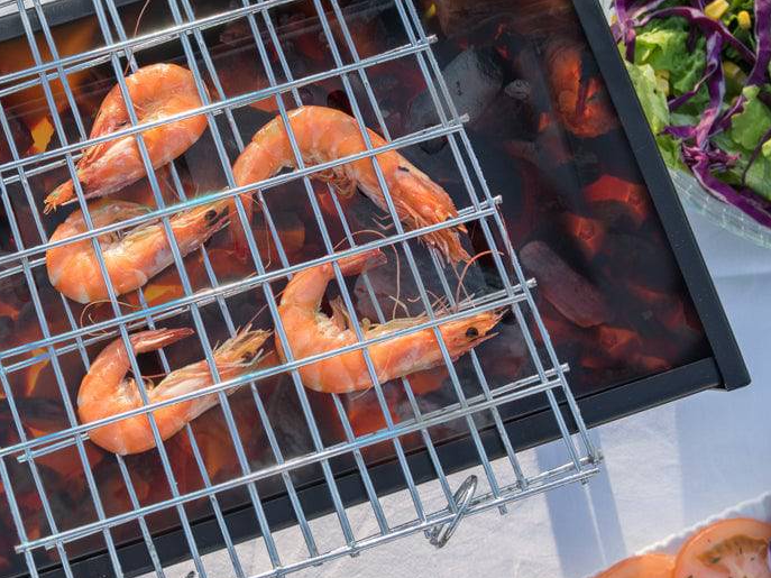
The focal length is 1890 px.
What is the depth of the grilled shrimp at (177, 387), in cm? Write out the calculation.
Endpoints: (103, 449), (266, 330)
Physical size ≈ 9.1 cm
Size in pixels = √((266 - 103)² + (449 - 330)²) = 202 px
Distance = focal length · physical size / size in pixels = 1890 · 9.1 / 202 = 85.1 cm
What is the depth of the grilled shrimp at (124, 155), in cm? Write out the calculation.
Endpoints: (45, 199), (204, 100)
Physical size ≈ 8.5 cm
Size in pixels = √((204 - 45)² + (199 - 100)²) = 187 px
Distance = focal length · physical size / size in pixels = 1890 · 8.5 / 187 = 85.9 cm
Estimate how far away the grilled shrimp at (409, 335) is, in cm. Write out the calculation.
Endpoints: (300, 376), (502, 311)
Physical size ≈ 9.4 cm
Size in pixels = √((502 - 300)² + (376 - 311)²) = 212 px
Distance = focal length · physical size / size in pixels = 1890 · 9.4 / 212 = 83.8 cm
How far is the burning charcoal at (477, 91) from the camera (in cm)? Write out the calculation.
Endpoints: (451, 59), (488, 108)
Physical size ≈ 2.9 cm
Size in pixels = √((488 - 451)² + (108 - 59)²) = 61 px
Distance = focal length · physical size / size in pixels = 1890 · 2.9 / 61 = 89.9 cm
